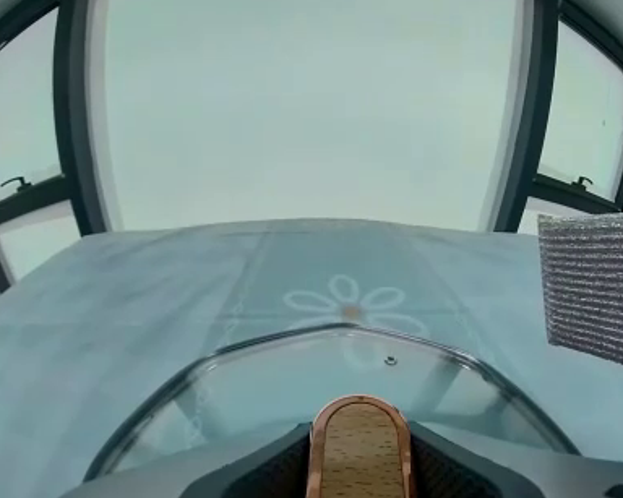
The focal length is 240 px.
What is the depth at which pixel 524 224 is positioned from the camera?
84.0cm

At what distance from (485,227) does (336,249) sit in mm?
847

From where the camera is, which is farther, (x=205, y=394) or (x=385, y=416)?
(x=205, y=394)

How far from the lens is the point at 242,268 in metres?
0.36

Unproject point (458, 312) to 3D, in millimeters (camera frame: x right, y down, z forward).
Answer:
(167, 68, 239)

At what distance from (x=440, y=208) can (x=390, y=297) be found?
771 mm

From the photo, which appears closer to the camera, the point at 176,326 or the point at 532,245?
the point at 176,326

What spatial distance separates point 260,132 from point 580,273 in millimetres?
891

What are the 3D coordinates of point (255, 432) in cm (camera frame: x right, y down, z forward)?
(-4.1, 11.5, 13.0)

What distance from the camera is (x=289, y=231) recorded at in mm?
511

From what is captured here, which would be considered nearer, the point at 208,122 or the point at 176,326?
the point at 176,326

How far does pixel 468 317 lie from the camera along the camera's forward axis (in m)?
0.23

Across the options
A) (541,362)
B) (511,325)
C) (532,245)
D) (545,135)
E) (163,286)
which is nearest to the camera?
(541,362)

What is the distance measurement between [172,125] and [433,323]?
98.8cm

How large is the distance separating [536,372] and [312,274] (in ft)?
0.93

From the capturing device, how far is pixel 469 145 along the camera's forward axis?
0.79m

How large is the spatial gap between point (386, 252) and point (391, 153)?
1.846ft

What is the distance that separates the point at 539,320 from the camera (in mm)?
214

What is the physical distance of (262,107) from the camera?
2.591 feet

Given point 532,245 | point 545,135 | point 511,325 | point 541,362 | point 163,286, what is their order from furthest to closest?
point 545,135
point 532,245
point 163,286
point 511,325
point 541,362

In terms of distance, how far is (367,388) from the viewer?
15.8 cm

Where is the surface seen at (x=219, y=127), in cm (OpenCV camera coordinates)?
(-31.1, -41.3, 81.2)

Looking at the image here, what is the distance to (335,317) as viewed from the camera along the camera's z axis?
24.3 cm
